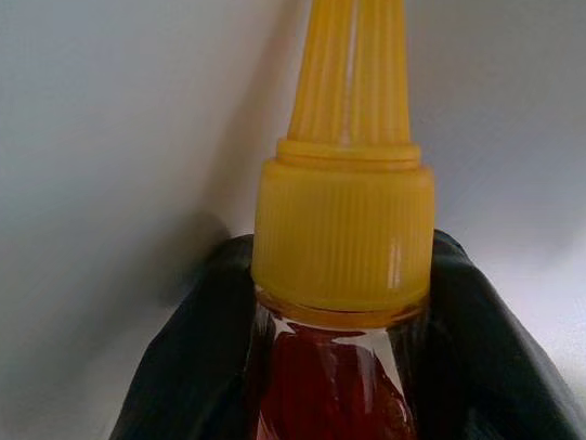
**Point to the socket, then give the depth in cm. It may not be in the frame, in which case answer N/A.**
N/A

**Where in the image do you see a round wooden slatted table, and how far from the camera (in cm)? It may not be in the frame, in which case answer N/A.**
N/A

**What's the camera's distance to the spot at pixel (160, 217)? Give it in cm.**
7.0

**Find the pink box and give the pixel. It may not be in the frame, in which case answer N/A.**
N/A

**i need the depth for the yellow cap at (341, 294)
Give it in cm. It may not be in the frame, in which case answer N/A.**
6.1

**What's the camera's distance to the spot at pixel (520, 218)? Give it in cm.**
9.8

